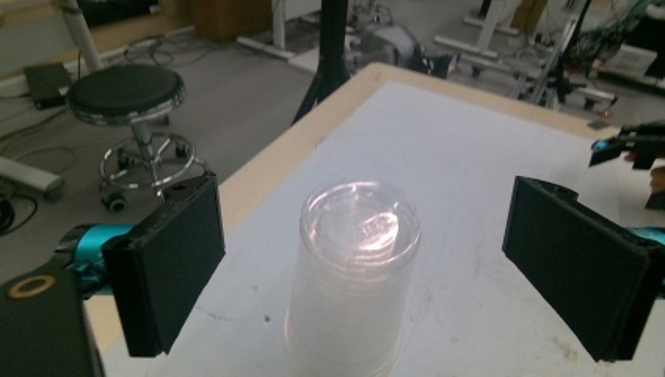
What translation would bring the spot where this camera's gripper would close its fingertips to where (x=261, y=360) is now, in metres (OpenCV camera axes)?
(-0.066, 0.127, 0.152)

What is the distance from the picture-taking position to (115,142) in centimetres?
150.6

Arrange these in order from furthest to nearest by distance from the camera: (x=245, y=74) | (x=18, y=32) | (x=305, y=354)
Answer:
(x=245, y=74) → (x=18, y=32) → (x=305, y=354)

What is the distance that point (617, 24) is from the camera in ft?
7.902

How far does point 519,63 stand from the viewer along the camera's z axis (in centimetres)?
246.5

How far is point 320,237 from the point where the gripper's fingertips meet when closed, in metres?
0.024

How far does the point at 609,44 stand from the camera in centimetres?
247.2

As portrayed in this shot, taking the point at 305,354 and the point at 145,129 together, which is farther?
the point at 145,129

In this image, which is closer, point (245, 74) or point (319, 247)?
point (319, 247)

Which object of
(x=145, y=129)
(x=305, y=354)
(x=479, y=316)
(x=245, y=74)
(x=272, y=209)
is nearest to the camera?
(x=305, y=354)

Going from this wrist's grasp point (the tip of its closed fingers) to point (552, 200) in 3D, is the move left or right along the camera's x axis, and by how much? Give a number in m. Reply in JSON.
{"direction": "right", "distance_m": 0.045}

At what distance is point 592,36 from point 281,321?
3.275 meters

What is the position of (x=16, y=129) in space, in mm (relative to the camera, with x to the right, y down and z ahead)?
(-1421, -265, 1518)

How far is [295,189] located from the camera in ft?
1.360

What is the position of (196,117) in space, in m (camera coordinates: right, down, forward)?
(-0.675, -0.355, 1.685)

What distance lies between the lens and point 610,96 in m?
2.031

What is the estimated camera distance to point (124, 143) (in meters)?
1.291

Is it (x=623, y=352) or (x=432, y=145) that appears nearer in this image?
(x=623, y=352)

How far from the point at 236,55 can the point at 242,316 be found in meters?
2.306

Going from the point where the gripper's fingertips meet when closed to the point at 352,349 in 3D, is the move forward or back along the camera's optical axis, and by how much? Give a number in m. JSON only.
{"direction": "forward", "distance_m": 0.045}

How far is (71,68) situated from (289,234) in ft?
7.491

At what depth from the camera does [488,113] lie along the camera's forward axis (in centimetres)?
59.6

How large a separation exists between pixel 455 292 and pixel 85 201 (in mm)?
1361

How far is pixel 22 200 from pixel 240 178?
4.109 ft

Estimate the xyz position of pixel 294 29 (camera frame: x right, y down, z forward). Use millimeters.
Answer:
(-305, -1251, 2665)

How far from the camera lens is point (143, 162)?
1.219 meters

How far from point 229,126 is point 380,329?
1620mm
